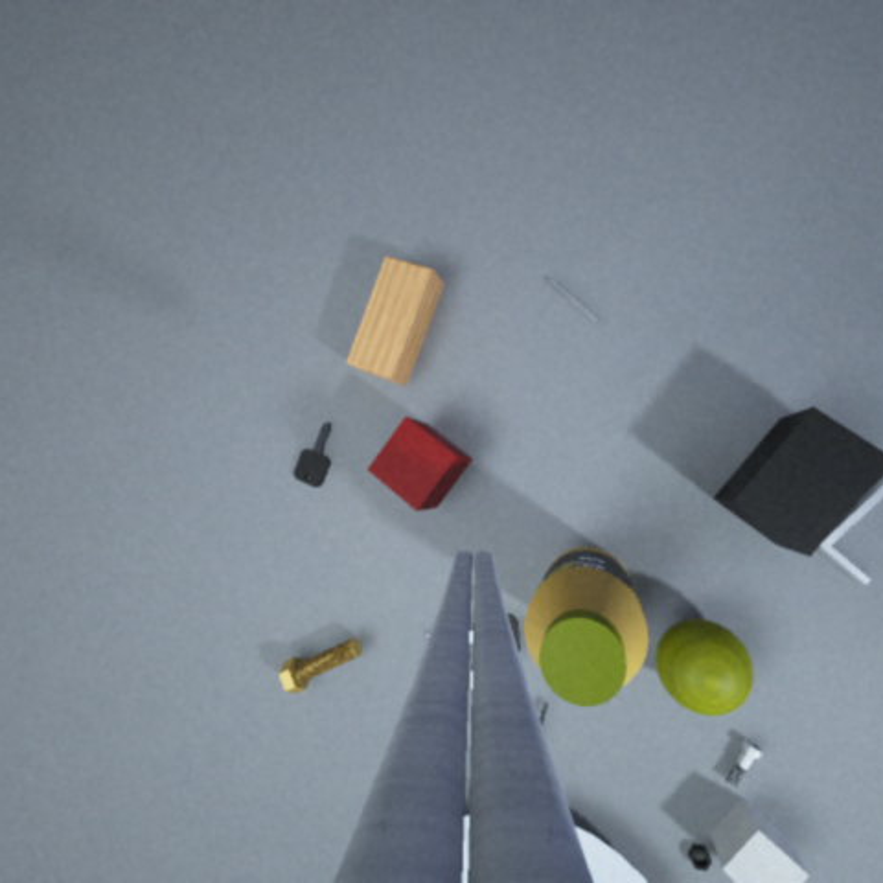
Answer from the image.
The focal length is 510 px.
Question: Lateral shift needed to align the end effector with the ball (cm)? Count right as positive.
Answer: 10.7

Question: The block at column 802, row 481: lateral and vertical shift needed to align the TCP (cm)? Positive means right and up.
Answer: 14.9, 0.1

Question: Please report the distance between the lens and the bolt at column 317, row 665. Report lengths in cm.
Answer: 31.6

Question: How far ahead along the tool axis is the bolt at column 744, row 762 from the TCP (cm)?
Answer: 6.0

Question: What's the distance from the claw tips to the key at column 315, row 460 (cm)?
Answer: 20.7

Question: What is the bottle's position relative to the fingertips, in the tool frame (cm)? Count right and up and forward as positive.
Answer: 3.8, -3.0, 0.8

